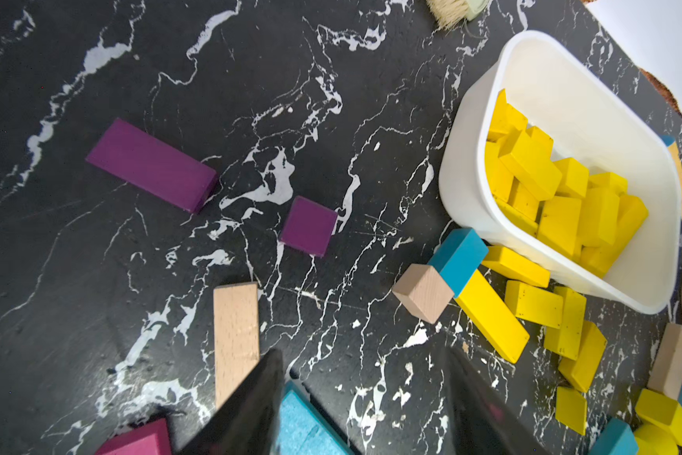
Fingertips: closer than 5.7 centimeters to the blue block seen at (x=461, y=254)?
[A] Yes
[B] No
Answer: B
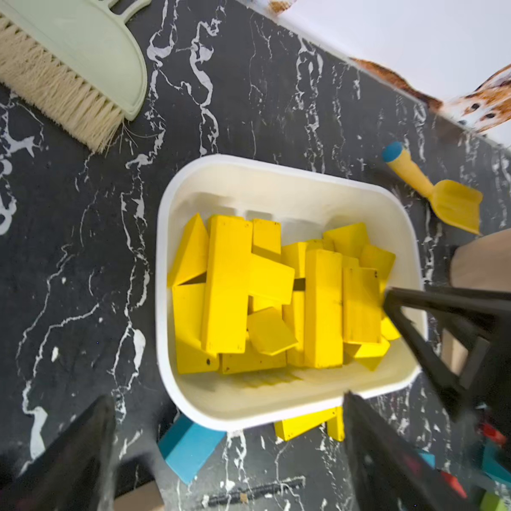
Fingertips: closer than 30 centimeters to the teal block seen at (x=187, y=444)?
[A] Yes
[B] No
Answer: A
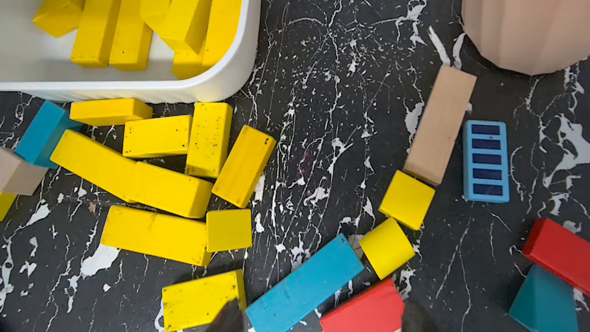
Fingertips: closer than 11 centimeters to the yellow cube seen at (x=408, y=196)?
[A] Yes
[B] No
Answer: B
